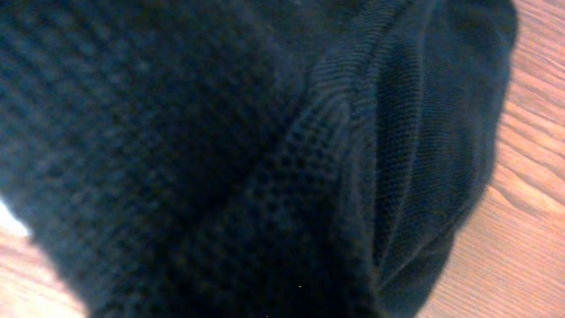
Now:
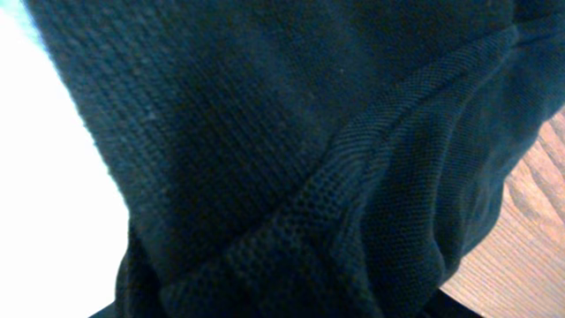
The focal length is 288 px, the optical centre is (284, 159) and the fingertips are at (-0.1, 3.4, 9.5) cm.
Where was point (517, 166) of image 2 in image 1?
[499, 172]
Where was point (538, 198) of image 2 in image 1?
[537, 196]
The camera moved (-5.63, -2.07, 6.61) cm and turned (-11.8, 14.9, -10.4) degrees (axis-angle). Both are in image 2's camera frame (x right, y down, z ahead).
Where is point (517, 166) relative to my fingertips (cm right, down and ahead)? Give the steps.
Match in image 1: (499, 172)
Lens distortion: small
With the camera's turn undone = (499, 172) rotated by (11.8, -14.9, 10.4) degrees = (400, 142)
Shift in x = 400 - 517 = -117 px
Pixels from centre = 400 - 284 = 116 px
Depth = (focal length × move right - pixels from centre × move ahead) / shift = (288 × (-5.63) - 116 × 6.61) / (-117) = (-1621.44 - 766.76) / (-117) = -2388.2 / (-117) = 20.4 cm
Right of the camera ≈ 16.8 cm
Down from the camera ≈ 0.5 cm
Offset = (right, down, depth) - fingertips = (16.8, 0.5, 20.4) - (-0.1, 3.4, 9.5) = (16.9, -2.9, 10.9) cm
Between the fingers? no
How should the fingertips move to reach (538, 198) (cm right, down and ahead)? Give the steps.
Match in image 1: (537, 196)
Lens distortion: small
With the camera's turn undone = (537, 196) rotated by (11.8, -14.9, 10.4) degrees = (421, 167)
Shift in x = 421 - 538 = -117 px
Pixels from centre = 421 - 284 = 137 px
Depth = (focal length × move right - pixels from centre × move ahead) / shift = (288 × (-5.63) - 137 × 6.61) / (-117) = (-1621.44 - 905.57) / (-117) = -2527.01 / (-117) = 21.6 cm
Right of the camera ≈ 19.4 cm
Down from the camera ≈ 2.9 cm
Offset = (right, down, depth) - fingertips = (19.4, 2.9, 21.6) - (-0.1, 3.4, 9.5) = (19.5, -0.5, 12.1) cm
Between the fingers? no
